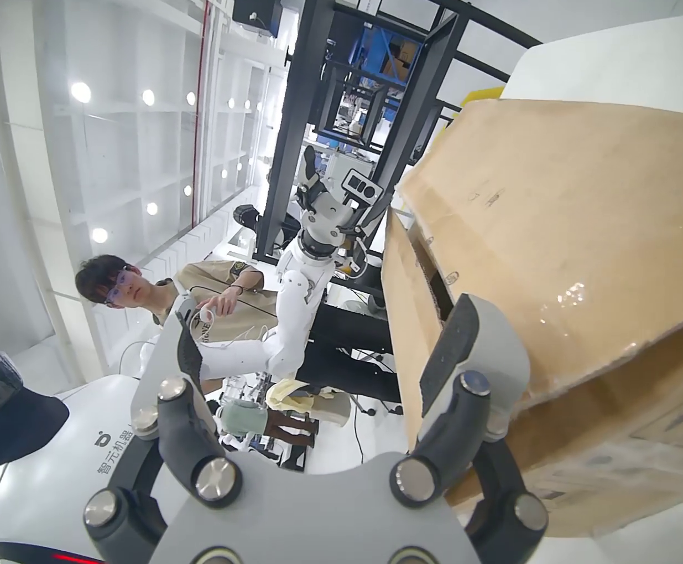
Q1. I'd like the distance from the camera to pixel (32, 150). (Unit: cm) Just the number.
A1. 156.5

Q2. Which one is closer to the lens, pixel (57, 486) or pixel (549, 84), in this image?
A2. pixel (57, 486)

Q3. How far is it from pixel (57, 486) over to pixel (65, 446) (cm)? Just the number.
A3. 5.1

